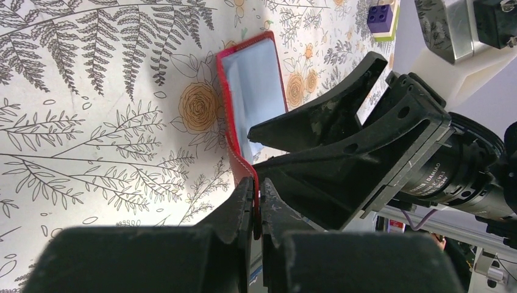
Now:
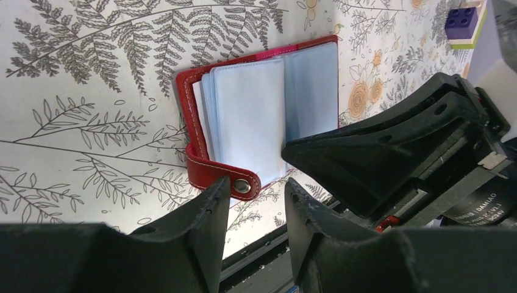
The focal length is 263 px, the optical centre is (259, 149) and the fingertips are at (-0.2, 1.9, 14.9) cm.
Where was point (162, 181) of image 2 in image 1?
[105, 178]
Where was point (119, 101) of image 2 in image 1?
[49, 100]
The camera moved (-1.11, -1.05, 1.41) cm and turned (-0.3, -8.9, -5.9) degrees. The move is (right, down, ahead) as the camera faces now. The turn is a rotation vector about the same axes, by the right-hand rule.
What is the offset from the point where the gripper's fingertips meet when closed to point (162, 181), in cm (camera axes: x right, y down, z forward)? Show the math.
In image 1: (105, 178)
Lens distortion: small
With the camera's turn undone = (105, 178) rotated by (0.3, 8.9, 5.9) degrees = (154, 162)
Disparity in y = 162 − 181 = -19 px
Pixels from centre = 162 − 149 = 13 px
Depth = (focal length × move down − pixels from centre × move ahead) ÷ disparity = (263 × (-1.05) − 13 × 1.41) ÷ (-19) = (-276.15 − 18.33) ÷ (-19) = -294.48 ÷ (-19) = 15.5 cm
Right of the camera = (x − centre x) × depth ÷ focal length = (162 − 259) × 15.5 ÷ 263 = -5.7 cm
Down from the camera = (y − centre y) × depth ÷ focal length = (181 − 149) × 15.5 ÷ 263 = 1.9 cm
From the fingertips = (right, down, depth) − fingertips = (-5.7, 1.9, 15.5) − (-0.2, 1.9, 14.9) = (-5.5, 0.0, 0.6) cm
Between the fingers? no
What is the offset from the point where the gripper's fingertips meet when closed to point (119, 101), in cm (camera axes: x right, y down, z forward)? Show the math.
In image 1: (49, 100)
Lens distortion: small
With the camera's turn undone = (49, 100) rotated by (0.3, 8.9, 5.9) degrees = (114, 86)
Disparity in y = 86 − 101 = -15 px
Pixels from centre = 86 − 149 = -63 px
Depth = (focal length × move down − pixels from centre × move ahead) ÷ disparity = (263 × (-1.05) − (-63) × 1.41) ÷ (-15) = (-276.15 − (-88.83)) ÷ (-15) = -187.32 ÷ (-15) = 12.5 cm
Right of the camera = (x − centre x) × depth ÷ focal length = (119 − 259) × 12.5 ÷ 263 = -6.7 cm
Down from the camera = (y − centre y) × depth ÷ focal length = (101 − 149) × 12.5 ÷ 263 = -2.3 cm
From the fingertips = (right, down, depth) − fingertips = (-6.7, -2.3, 12.5) − (-0.2, 1.9, 14.9) = (-6.5, -4.2, -2.4) cm
Between the fingers? no
